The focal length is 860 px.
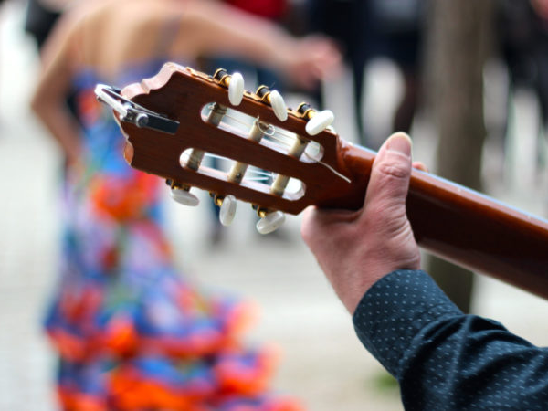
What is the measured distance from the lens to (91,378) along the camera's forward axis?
2.49 meters

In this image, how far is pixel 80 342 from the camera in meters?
2.53

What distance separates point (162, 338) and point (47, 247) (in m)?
2.75

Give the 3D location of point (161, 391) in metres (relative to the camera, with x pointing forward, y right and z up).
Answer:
(2.40, -0.31, -0.51)

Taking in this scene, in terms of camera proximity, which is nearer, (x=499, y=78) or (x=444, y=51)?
(x=444, y=51)

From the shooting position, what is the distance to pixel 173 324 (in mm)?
2506

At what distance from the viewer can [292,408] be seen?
256cm

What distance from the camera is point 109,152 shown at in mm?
2634

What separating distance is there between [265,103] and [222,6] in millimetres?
3831

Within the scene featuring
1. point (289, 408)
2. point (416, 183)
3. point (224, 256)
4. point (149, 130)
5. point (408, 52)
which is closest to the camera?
point (149, 130)

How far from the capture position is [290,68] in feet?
9.25

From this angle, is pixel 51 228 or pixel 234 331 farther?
pixel 51 228

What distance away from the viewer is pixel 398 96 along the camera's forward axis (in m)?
6.51

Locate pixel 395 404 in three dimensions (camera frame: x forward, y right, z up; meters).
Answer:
(3.11, 0.44, -0.72)

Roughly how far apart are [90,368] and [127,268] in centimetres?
30

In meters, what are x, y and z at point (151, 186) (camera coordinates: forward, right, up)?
(2.64, -0.37, 0.06)

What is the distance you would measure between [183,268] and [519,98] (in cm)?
777

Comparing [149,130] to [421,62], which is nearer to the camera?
[149,130]

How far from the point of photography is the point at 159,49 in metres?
2.70

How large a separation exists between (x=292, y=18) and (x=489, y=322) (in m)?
4.71

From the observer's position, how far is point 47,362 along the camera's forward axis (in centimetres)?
355

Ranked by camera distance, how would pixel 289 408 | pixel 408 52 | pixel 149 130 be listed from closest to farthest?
pixel 149 130 < pixel 289 408 < pixel 408 52

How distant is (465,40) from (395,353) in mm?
2085
